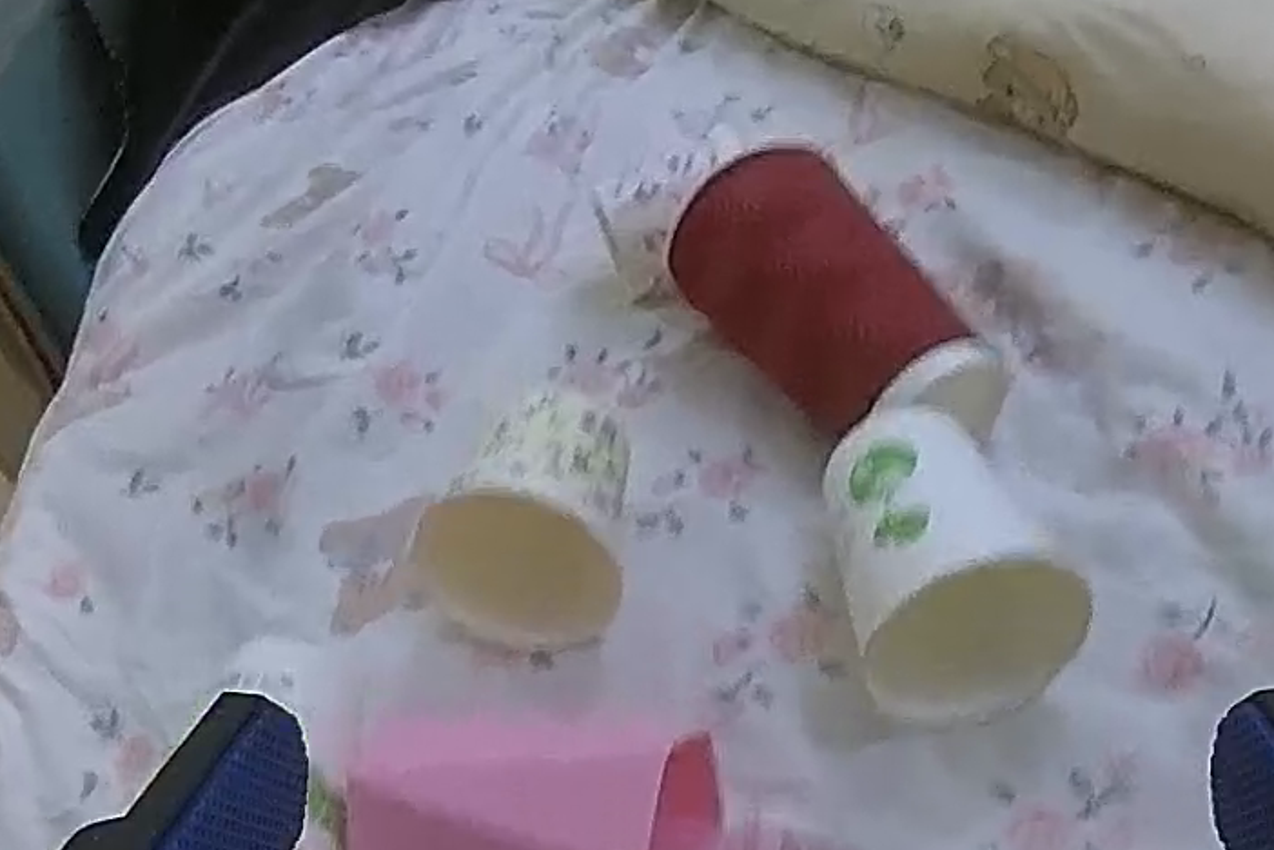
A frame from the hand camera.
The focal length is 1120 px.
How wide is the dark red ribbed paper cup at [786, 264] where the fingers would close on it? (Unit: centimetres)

roughly 7.3cm

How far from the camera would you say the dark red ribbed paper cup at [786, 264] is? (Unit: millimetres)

roughly 405mm

